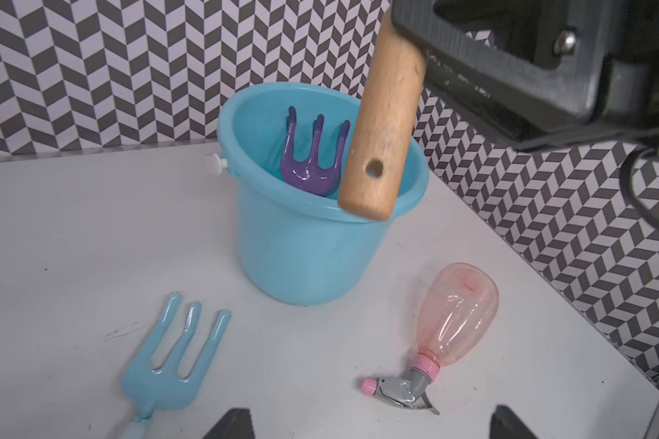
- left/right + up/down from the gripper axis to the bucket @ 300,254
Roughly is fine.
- left: 5cm / down: 10cm
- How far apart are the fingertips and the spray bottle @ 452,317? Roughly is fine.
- 33cm
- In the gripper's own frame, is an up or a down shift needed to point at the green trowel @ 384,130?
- up
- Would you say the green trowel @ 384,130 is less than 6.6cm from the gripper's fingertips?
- no
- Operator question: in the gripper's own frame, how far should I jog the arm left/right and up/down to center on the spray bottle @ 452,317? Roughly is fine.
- right: 12cm / down: 19cm
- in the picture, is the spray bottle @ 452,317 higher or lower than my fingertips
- higher
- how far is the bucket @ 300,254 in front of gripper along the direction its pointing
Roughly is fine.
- 23cm
